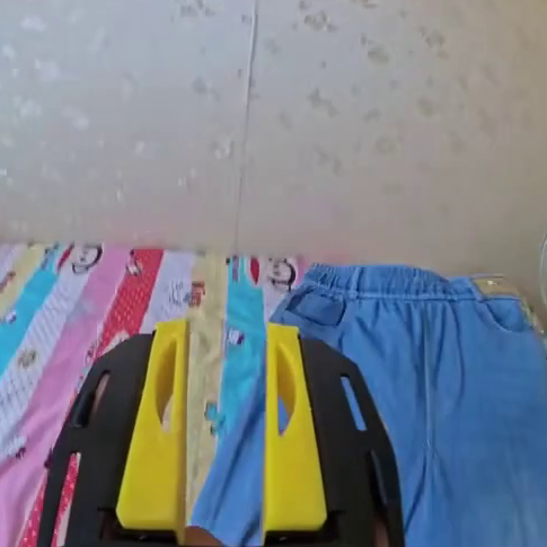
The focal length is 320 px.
Distance from camera: which is greater, the striped bed at (20, 367) or pixel (444, 177)?
It would be pixel (444, 177).
depth from camera for pixel (449, 156)
Report lengths in millimeters.
Roughly 965mm from the viewpoint.
distance pixel (28, 475) and the striped bed at (20, 367)
Report lengths in millimeters.
Roughly 293mm.
Which sits closer to the camera, pixel (64, 151) or pixel (450, 211), in this frame?
That's pixel (64, 151).
Calculate the distance from pixel (306, 149) to pixel (449, 156). Report lengths in millimeters.
They're about 485mm apart.
Does pixel (28, 475) or pixel (404, 184) sit farther from the camera?
The more distant is pixel (404, 184).
